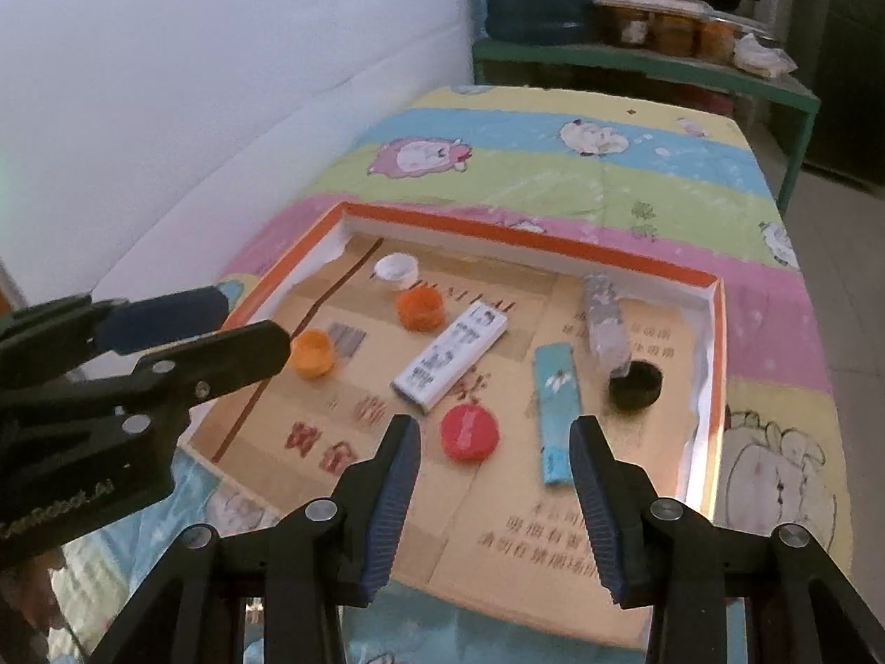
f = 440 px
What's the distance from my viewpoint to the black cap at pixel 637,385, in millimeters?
225 millimeters.

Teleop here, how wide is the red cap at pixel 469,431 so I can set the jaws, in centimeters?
3.3 centimeters.

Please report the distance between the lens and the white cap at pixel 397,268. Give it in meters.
0.304 meters.

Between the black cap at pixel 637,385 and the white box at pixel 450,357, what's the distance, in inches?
4.1 inches.

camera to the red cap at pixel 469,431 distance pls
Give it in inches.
8.4 inches.

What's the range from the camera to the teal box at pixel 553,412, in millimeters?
221 millimeters.

